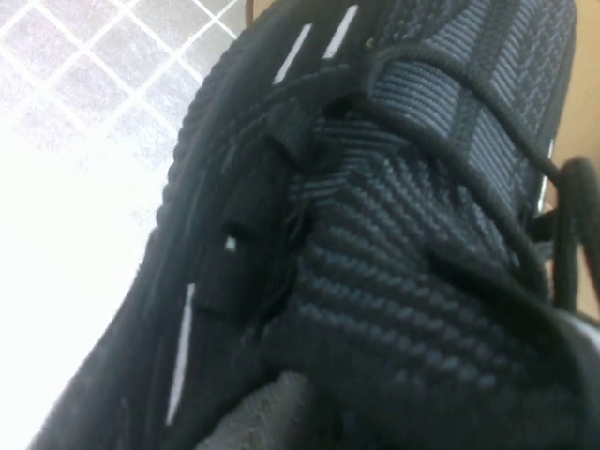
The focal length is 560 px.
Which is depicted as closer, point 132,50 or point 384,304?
point 384,304

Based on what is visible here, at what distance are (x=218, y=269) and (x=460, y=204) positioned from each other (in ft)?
0.14

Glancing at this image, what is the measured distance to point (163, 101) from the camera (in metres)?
0.39

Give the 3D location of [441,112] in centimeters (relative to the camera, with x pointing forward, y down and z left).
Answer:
(12.1, -2.5, -3.2)

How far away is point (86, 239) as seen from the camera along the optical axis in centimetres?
37.2

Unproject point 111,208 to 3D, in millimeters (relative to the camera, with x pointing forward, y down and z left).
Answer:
(376, -15, 120)

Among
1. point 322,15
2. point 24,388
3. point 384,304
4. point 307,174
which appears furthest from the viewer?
point 24,388

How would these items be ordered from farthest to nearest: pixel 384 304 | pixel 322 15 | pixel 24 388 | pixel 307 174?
1. pixel 24 388
2. pixel 322 15
3. pixel 307 174
4. pixel 384 304

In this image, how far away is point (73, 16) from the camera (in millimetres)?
394

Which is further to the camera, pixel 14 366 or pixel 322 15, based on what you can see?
pixel 14 366

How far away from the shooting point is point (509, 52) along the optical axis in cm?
14.0

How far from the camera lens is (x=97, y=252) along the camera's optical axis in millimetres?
371

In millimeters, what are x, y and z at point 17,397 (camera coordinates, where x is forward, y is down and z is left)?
(354, 103, 171)

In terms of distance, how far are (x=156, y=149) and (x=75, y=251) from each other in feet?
0.28

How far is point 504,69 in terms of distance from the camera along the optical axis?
13.8 cm

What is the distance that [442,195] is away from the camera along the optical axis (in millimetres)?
99

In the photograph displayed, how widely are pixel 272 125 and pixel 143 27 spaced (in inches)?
12.71

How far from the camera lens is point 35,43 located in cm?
38.9

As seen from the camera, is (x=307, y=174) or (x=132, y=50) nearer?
(x=307, y=174)

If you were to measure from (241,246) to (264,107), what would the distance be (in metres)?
0.04

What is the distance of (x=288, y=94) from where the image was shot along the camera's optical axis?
121 mm
